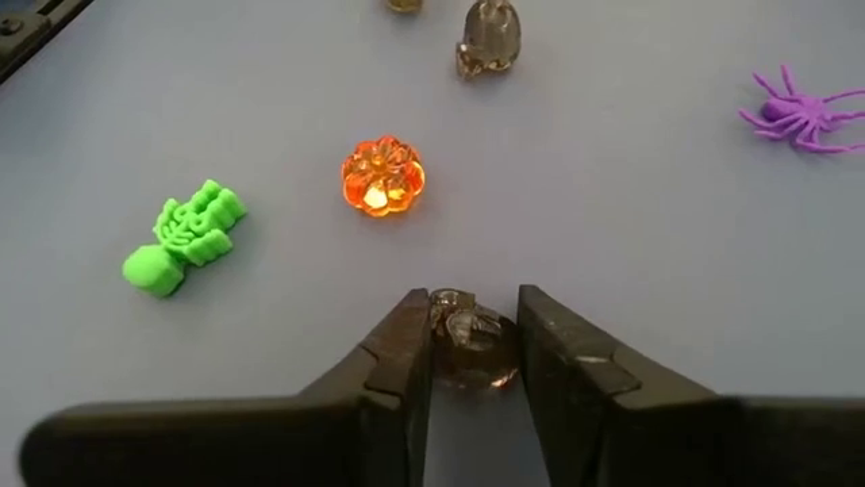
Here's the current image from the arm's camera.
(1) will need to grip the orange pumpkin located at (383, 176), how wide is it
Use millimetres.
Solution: The orange pumpkin located at (383, 176): about 23 mm.
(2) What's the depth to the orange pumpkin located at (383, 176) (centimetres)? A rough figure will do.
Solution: The camera is 12 cm from the orange pumpkin located at (383, 176).
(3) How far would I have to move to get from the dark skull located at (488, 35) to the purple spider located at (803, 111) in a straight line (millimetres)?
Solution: approx 96 mm
